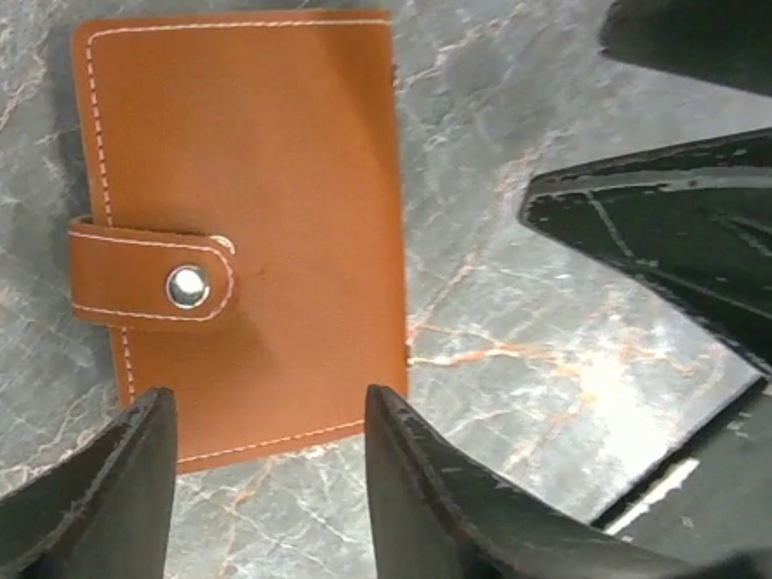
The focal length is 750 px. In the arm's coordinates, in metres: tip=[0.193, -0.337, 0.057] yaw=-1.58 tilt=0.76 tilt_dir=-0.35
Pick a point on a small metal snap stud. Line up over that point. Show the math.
Small metal snap stud: pixel (186, 284)
Going straight down, the gripper lands at: (225, 365)
Error right in the image ≈ -0.010 m
Error up in the image ≈ 0.022 m
Image right, in the arm's axes = (cos(yaw), sin(yaw)) = (cos(-1.58), sin(-1.58)) = (-0.009, -1.000)
Image up, in the arm's axes = (-sin(yaw), cos(yaw)) = (1.000, -0.009)
Move = error right * image right + error up * image up = -0.010 * (-0.009, -1.000) + 0.022 * (1.000, -0.009) = (0.022, 0.010) m
Goal = tip + move = (0.193, -0.337) + (0.022, 0.010) = (0.215, -0.327) m
Length of the move = sqrt(0.022^2 + 0.010^2) = 0.024 m
Lined up before the move (within 0.02 m)? 0.024 >= 0.02, so no
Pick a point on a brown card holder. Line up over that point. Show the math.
Brown card holder: pixel (237, 247)
Going straight down, the gripper lands at: (225, 365)
Error right in the image ≈ 0.005 m
Error up in the image ≈ 0.028 m
Image right, in the arm's axes = (cos(yaw), sin(yaw)) = (cos(-1.58), sin(-1.58)) = (-0.009, -1.000)
Image up, in the arm's axes = (-sin(yaw), cos(yaw)) = (1.000, -0.009)
Move = error right * image right + error up * image up = 0.005 * (-0.009, -1.000) + 0.028 * (1.000, -0.009) = (0.028, -0.005) m
Goal = tip + move = (0.193, -0.337) + (0.028, -0.005) = (0.221, -0.342) m
Length of the move = sqrt(0.028^2 + (-0.005)^2) = 0.028 m
Lined up before the move (within 0.02 m)? 0.028 >= 0.02, so no
